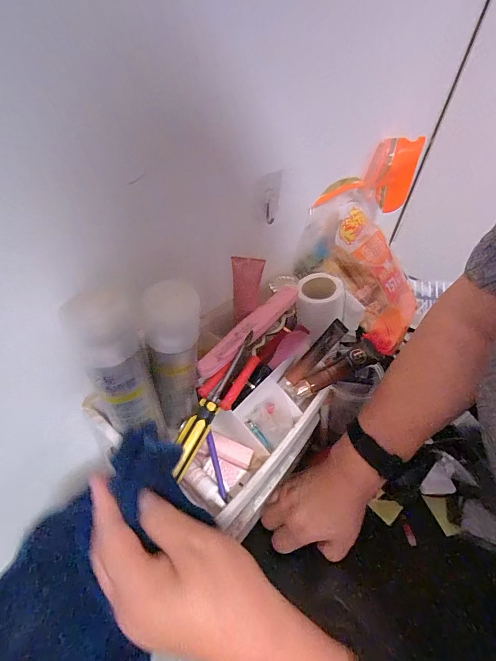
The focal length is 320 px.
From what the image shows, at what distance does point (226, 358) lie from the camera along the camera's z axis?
0.342 meters

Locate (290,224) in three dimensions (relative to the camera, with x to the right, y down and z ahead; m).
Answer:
(0.064, -0.162, 0.493)

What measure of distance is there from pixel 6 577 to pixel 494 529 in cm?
52.9

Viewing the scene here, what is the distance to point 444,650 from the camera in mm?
357

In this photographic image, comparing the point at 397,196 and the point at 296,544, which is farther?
the point at 397,196

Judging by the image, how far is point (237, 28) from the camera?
20.8cm

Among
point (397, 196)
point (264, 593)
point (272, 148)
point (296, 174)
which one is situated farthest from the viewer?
point (397, 196)

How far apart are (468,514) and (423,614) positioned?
135 millimetres

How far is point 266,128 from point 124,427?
0.328 m

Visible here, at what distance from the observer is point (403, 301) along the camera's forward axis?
71.8cm

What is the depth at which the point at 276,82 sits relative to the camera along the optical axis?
0.295 m

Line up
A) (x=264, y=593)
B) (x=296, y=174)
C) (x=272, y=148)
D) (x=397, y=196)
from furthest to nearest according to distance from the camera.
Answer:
1. (x=397, y=196)
2. (x=296, y=174)
3. (x=272, y=148)
4. (x=264, y=593)

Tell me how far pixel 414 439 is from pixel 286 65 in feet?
1.257

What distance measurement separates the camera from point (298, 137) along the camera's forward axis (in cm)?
38.3

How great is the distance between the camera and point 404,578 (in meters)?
0.407

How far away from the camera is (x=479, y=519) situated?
1.406 ft

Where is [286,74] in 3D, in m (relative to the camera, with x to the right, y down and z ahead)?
(0.036, -0.238, 0.302)

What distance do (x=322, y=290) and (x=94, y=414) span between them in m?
0.332

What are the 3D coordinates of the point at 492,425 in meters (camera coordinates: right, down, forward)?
(0.180, 0.070, 0.239)

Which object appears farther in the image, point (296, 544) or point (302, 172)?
point (302, 172)

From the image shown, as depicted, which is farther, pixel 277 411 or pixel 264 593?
pixel 277 411

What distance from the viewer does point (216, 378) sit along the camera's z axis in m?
0.336

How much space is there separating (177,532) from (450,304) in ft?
1.026
